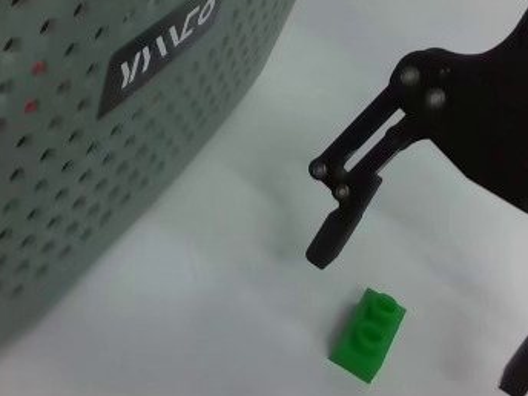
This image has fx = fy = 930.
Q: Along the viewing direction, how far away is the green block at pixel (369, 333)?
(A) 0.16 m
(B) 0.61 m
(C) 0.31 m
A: (C)
